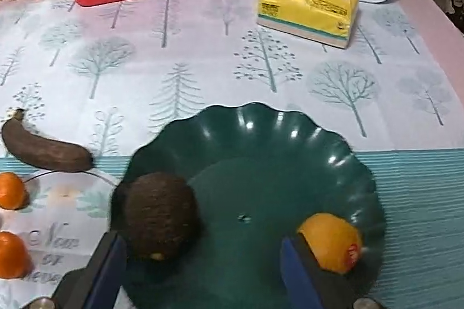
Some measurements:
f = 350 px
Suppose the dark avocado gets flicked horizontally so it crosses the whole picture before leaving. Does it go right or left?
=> Right.
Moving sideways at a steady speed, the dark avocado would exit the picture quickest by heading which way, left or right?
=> Left.
